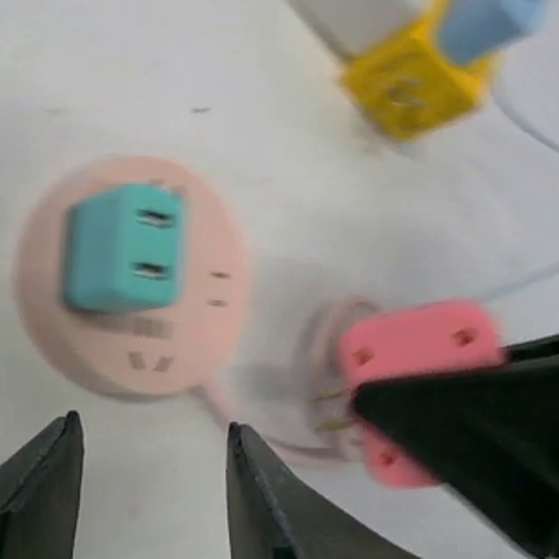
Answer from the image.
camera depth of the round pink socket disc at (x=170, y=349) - 11.4 inches
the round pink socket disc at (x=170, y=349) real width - 4.1 inches
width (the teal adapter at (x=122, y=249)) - 1.7 inches
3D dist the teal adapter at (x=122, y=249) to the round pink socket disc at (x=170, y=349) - 3.0 inches
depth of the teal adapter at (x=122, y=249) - 8.8 inches
